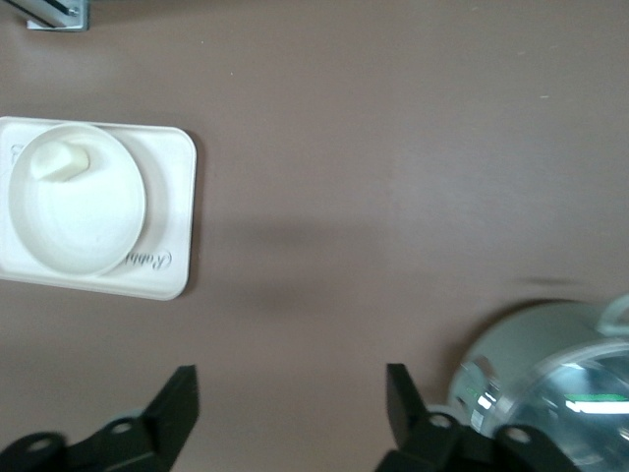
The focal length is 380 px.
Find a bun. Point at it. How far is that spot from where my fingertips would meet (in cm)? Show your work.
Where the fingertips would meet: at (291, 376), depth ≈ 16.4 cm
Bun: at (59, 163), depth ≈ 46.7 cm
Ahead = object depth - fingertip depth = 46.7 - 16.4 = 30.3 cm
Right of the fingertips ≈ -30.9 cm
Down from the fingertips ≈ -15.1 cm
Straight-line distance = √(ahead² + right² + down²) = √(30.3² + (-30.9)² + (-15.1)²) = 45.8 cm
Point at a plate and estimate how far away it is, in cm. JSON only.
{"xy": [83, 215], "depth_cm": 50.9}
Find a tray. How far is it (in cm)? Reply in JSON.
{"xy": [169, 206], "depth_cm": 49.0}
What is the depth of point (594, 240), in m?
0.422
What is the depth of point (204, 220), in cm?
48.9
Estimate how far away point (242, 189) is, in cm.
47.9
